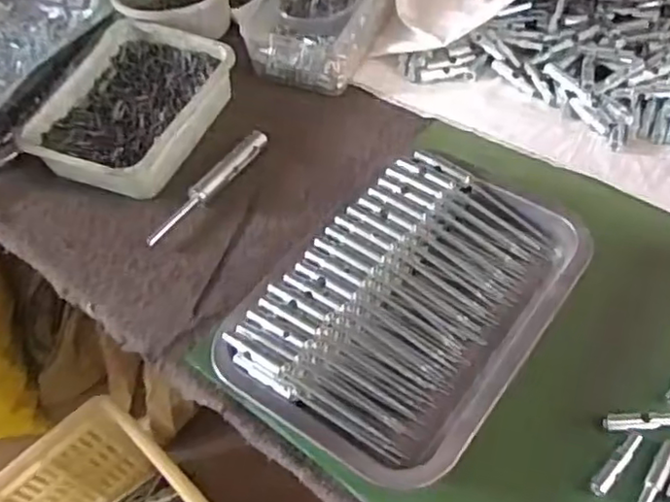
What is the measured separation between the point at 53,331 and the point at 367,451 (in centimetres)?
97.1

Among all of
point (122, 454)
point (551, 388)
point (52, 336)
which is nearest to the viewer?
point (551, 388)

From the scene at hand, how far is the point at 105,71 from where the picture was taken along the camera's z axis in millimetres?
654

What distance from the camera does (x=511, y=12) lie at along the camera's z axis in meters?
0.672

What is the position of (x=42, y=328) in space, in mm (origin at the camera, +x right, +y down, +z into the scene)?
(-518, 146, 1194)

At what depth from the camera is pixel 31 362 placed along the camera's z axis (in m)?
1.193

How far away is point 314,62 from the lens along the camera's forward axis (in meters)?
0.630

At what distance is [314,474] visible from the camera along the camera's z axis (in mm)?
416

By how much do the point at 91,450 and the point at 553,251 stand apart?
0.696 metres

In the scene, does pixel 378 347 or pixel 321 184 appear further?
pixel 321 184

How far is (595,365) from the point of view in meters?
0.427

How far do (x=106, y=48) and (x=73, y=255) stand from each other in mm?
224

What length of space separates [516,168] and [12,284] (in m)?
0.937

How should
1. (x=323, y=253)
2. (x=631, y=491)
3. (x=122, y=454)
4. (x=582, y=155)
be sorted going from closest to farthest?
(x=631, y=491) → (x=323, y=253) → (x=582, y=155) → (x=122, y=454)

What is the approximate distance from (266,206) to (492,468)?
296 mm

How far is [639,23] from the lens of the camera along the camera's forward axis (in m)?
0.605

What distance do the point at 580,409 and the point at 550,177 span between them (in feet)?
0.701

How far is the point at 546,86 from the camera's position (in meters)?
0.606

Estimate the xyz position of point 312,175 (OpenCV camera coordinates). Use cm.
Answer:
(-1.7, -6.6, 58.7)

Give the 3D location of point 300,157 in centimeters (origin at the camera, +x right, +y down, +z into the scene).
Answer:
(-2.8, -8.3, 59.9)

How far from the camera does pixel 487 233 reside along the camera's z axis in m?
0.484

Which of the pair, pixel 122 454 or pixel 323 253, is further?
pixel 122 454

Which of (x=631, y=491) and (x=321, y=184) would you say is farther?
(x=321, y=184)
